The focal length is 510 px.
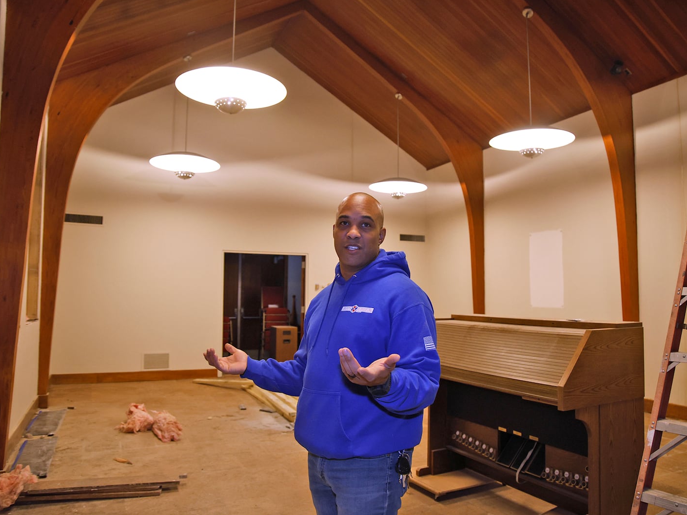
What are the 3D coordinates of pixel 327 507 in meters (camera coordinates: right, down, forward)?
(-0.05, 0.86, 1.73)

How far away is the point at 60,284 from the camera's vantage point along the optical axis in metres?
8.18

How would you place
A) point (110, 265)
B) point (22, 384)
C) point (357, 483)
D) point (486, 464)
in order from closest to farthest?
point (357, 483)
point (486, 464)
point (22, 384)
point (110, 265)

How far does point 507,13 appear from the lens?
6.15 m

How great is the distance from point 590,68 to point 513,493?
16.6 feet

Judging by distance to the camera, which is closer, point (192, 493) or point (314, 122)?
point (192, 493)

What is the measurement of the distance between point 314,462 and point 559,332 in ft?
6.54

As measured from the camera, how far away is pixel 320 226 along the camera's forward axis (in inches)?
395

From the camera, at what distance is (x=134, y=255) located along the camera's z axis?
28.4 ft

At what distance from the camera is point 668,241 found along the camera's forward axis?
6.19 m

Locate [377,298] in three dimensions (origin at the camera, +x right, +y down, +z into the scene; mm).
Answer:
(113, 137, 1680)

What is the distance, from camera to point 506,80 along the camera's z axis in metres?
7.24

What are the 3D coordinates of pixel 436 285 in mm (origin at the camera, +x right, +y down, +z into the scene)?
(1940, 579, 10562)

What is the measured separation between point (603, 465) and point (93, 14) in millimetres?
5791

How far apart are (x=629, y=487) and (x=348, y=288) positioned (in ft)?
7.83

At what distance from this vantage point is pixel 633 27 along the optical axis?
575 cm

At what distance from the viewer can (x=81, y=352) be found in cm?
826

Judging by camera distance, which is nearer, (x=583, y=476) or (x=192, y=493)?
(x=583, y=476)

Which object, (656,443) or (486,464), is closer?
(656,443)

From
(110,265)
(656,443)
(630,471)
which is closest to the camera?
(656,443)

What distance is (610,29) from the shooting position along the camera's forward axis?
591 cm

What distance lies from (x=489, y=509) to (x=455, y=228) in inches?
278

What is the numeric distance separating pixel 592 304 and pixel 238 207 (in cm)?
612
